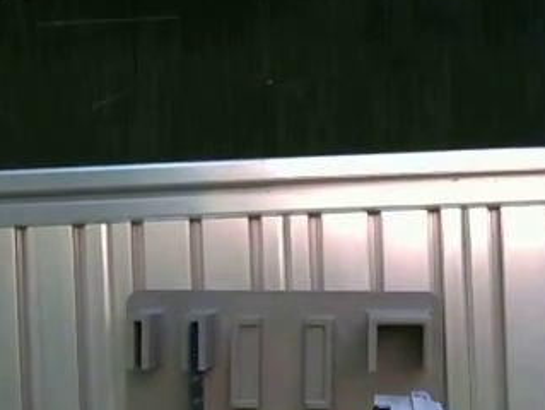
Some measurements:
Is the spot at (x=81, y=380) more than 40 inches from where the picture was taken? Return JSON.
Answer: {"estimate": false}
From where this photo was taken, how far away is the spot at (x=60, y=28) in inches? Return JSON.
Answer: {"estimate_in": 54.6}
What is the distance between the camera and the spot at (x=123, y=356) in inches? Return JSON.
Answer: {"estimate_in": 18.1}
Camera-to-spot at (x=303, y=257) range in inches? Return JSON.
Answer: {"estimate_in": 17.7}
